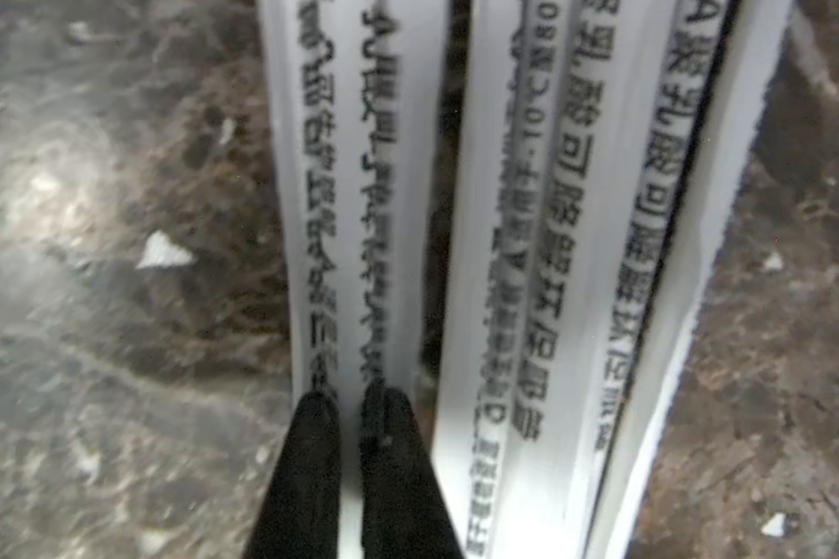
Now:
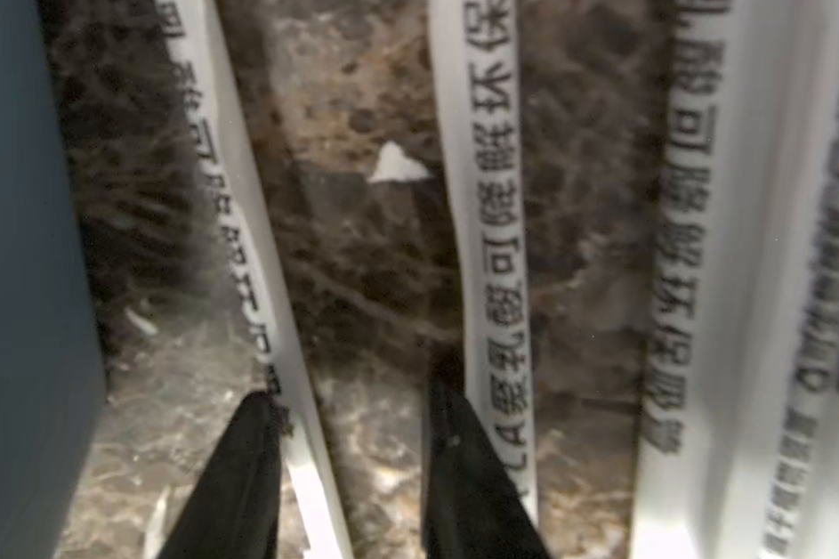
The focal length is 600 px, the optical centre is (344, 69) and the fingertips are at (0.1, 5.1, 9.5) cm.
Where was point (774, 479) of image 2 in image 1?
[472, 495]
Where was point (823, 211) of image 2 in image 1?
[494, 281]
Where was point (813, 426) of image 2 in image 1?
[497, 450]
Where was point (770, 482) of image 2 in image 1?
[469, 498]
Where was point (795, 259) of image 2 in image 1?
[476, 319]
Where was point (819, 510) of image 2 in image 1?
[503, 515]
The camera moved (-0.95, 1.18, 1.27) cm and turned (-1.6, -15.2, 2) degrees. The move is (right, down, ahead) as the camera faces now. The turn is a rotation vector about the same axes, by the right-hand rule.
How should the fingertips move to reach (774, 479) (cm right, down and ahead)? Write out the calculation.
Match in image 1: (472, 495)
Lens distortion: small
Corrected for the turn = (472, 495) rotated by (1.6, 15.2, -2) degrees = (665, 504)
Disparity in x = 665 - 774 = -109 px
Pixels from centre = 665 - 344 = 321 px
Depth = (focal length * move right - pixels from centre * move ahead) / disparity = (600 * (-0.95) - 321 * 1.27) / (-109) = (-570 - 407.67) / (-109) = -977.67 / (-109) = 9.0 cm
Right of the camera ≈ 6.5 cm
Down from the camera ≈ 5.7 cm
Offset = (right, down, depth) - fingertips = (6.5, 5.7, 9.0) - (0.1, 5.1, 9.5) = (6.4, 0.6, -0.5) cm
If I closed now, would that point be between the fingertips? no
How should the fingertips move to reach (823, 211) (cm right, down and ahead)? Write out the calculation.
Match in image 1: (494, 281)
Lens distortion: small
Corrected for the turn = (494, 281) rotated by (1.6, 15.2, -2) degrees = (685, 276)
Disparity in x = 685 - 823 = -138 px
Pixels from centre = 685 - 344 = 341 px
Depth = (focal length * move right - pixels from centre * move ahead) / disparity = (600 * (-0.95) - 341 * 1.27) / (-138) = (-570 - 433.07) / (-138) = -1003.07 / (-138) = 7.3 cm
Right of the camera = (x - centre x) * depth / focal length = (823 - 344) * 7.3 / 600 = 5.8 cm
Down from the camera = (y - centre y) * depth / focal length = (211 - 69) * 7.3 / 600 = 1.7 cm
Offset = (right, down, depth) - fingertips = (5.8, 1.7, 7.3) - (0.1, 5.1, 9.5) = (5.7, -3.4, -2.2) cm
If I closed now, would that point be between the fingertips? no
